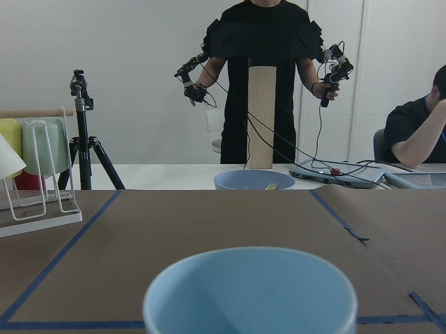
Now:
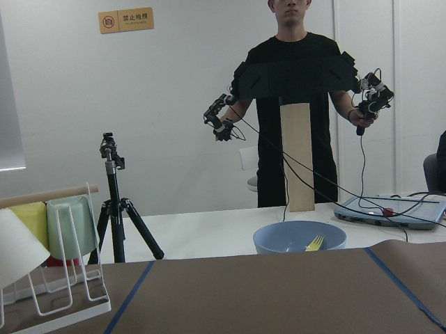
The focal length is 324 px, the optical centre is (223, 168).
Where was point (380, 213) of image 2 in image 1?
[329, 172]
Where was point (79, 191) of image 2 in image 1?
[54, 113]
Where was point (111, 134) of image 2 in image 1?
[81, 72]
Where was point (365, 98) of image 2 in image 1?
[329, 71]
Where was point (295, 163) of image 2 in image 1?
[258, 123]
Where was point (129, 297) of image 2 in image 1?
[98, 213]
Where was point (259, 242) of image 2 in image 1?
[219, 182]
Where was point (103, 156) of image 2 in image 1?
[73, 94]
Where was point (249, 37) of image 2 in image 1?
out of view
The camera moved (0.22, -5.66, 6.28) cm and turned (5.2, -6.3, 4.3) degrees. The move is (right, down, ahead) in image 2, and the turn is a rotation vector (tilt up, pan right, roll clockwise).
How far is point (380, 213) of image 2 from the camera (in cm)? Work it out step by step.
Same point in image 1: (329, 172)
Lens distortion: small
With the camera's turn undone = (329, 172) rotated by (-5.2, 6.3, -4.3) degrees = (372, 193)
Parallax in y = 193 - 213 = -20 px
Pixels from centre = 193 - 168 = 25 px
Depth = (focal length * move down - pixels from centre * move ahead) / parallax = (324 * (-5.66) - 25 * 6.28) / (-20) = (-1833.84 - 157) / (-20) = -1990.84 / (-20) = 99.5 cm
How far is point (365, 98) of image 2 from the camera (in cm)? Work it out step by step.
Same point in image 1: (329, 71)
Lens distortion: small
With the camera's turn undone = (329, 71) rotated by (-5.2, 6.3, -4.3) degrees = (360, 90)
Parallax in y = 90 - 98 = -8 px, too small to triangulate
Depth by eye ~ 130.4 cm
